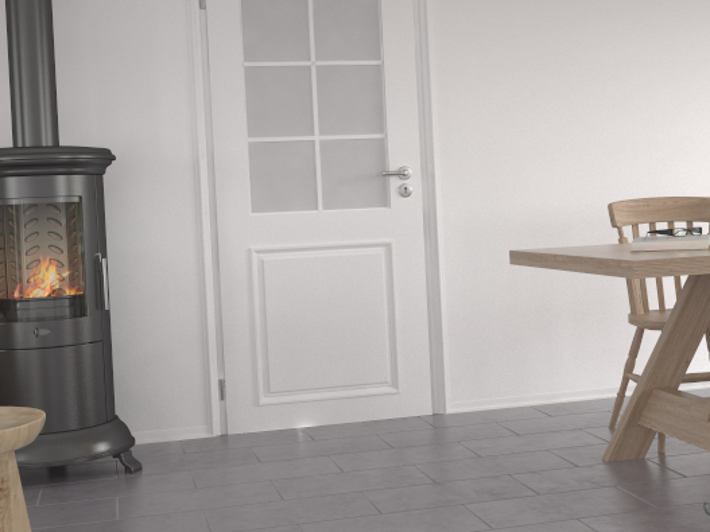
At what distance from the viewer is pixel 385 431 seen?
16.1 feet

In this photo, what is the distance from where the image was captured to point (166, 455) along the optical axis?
4.69m

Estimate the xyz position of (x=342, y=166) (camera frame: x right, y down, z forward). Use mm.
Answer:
(-50, -426, 5111)

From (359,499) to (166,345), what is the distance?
1462 millimetres

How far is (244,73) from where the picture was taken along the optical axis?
197 inches

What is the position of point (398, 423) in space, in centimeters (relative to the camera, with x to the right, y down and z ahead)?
(18, 66, 506)

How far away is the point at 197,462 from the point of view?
178 inches

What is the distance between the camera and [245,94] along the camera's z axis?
5.02 meters

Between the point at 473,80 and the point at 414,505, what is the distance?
2.18 metres

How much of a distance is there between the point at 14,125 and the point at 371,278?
158cm

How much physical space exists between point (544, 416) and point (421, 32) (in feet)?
5.67

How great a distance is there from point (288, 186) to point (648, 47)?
1767 mm

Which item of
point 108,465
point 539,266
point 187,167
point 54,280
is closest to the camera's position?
point 539,266

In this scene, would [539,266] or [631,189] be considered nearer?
[539,266]

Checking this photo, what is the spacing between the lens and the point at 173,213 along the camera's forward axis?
496 cm

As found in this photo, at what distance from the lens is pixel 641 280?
4.60 meters

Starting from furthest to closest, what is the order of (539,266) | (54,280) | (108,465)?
(108,465) > (54,280) > (539,266)

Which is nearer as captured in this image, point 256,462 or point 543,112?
point 256,462

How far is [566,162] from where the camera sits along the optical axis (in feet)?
17.3

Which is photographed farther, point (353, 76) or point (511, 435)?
point (353, 76)

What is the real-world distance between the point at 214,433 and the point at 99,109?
140 cm

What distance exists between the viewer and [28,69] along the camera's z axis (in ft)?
14.4

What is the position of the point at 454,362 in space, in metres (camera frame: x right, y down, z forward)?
(0.44, 0.42, 5.22)
